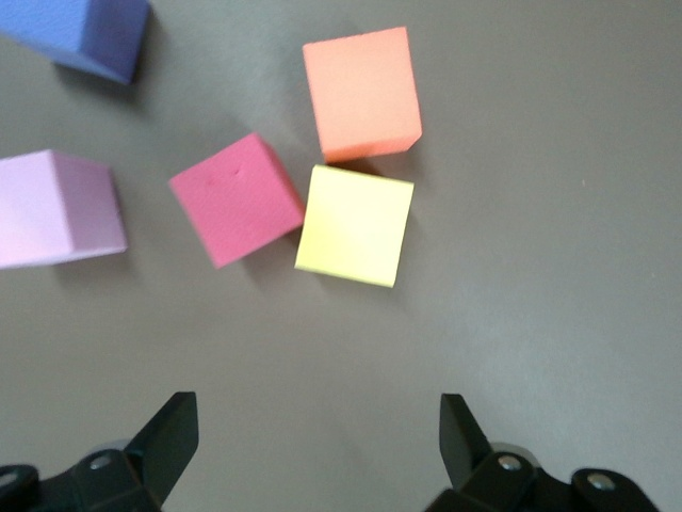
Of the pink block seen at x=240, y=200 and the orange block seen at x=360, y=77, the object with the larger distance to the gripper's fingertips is the orange block.
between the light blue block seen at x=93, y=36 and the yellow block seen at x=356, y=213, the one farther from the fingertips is the light blue block.
